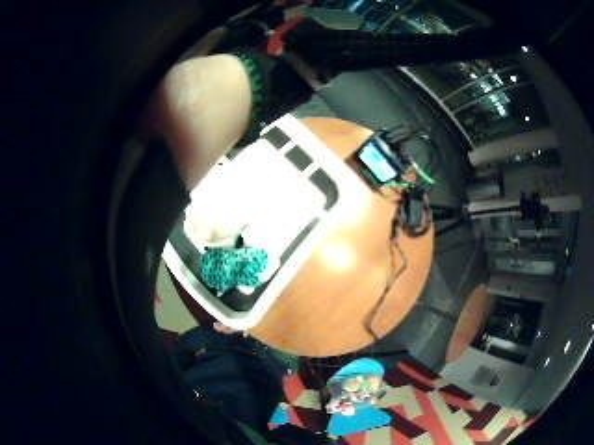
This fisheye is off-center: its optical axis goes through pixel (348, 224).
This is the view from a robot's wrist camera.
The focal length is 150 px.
1. quick check: pixel 387,273 or pixel 277,319 closer to cam?
pixel 277,319
2. quick check: pixel 401,288 or pixel 342,280 closer to cam?
pixel 342,280
3. 0.19 m: is pixel 374,210 farther than that from the camera? (yes/no)
yes
